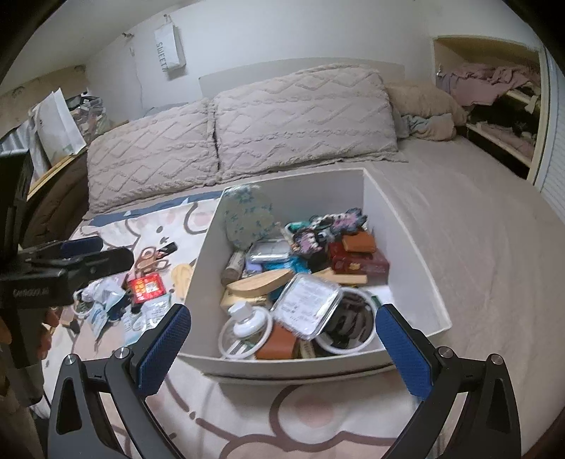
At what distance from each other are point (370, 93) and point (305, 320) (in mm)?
807

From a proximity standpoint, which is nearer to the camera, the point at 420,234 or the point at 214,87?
the point at 420,234

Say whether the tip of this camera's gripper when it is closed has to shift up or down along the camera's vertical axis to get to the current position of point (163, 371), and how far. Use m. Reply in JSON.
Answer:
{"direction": "down", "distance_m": 0.018}

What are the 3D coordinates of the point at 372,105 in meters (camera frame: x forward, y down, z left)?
(0.633, -0.502, -0.318)

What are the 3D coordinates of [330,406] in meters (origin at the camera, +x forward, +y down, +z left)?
(0.199, 0.190, -0.054)

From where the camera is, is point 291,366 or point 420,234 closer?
point 291,366

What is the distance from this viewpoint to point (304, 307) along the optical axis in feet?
0.83

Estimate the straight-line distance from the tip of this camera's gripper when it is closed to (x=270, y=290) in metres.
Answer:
0.17

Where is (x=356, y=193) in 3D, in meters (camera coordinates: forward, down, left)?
(0.392, -0.094, -0.136)

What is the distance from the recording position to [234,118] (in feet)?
2.28

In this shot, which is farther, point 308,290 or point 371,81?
point 371,81

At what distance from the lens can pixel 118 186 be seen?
0.68 metres

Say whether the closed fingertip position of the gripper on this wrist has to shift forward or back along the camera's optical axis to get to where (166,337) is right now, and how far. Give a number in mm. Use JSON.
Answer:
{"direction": "back", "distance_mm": 50}

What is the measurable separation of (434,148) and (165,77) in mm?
1447

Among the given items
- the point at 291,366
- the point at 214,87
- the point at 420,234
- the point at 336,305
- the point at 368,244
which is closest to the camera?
the point at 291,366

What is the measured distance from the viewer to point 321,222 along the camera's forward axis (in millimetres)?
358

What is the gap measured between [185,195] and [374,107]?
2.475ft

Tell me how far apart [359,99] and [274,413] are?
88.7cm

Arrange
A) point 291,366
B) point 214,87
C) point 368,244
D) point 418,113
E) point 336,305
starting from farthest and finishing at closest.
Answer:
point 214,87 > point 418,113 > point 368,244 > point 336,305 > point 291,366

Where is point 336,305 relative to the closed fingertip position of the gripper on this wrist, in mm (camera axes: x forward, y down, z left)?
(104, 34, -57)

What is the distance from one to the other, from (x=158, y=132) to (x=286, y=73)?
72.2 centimetres

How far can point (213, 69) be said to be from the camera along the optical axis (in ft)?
2.83

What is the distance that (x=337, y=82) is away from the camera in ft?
2.05

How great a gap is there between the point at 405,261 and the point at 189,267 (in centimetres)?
36.2

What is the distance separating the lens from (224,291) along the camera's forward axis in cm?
32.4

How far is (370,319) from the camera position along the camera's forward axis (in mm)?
238

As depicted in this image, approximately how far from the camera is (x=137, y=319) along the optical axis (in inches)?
12.56
